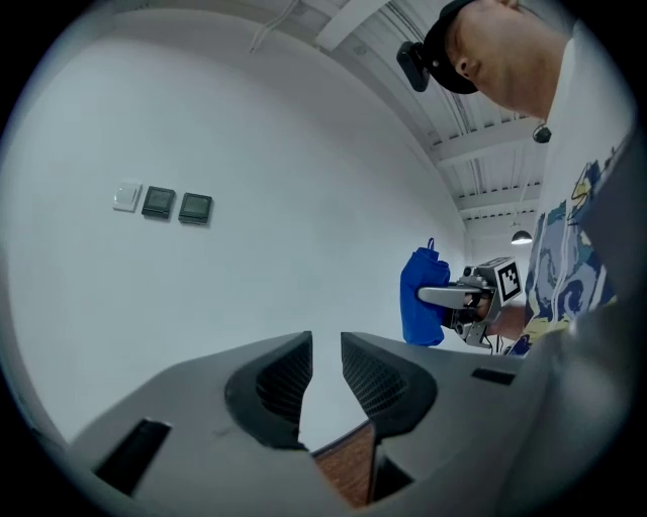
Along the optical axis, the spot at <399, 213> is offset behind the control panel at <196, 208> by 0.630 m.
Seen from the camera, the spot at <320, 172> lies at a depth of 0.633 m.
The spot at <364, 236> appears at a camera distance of 0.755 m.
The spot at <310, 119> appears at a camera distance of 0.615 m.
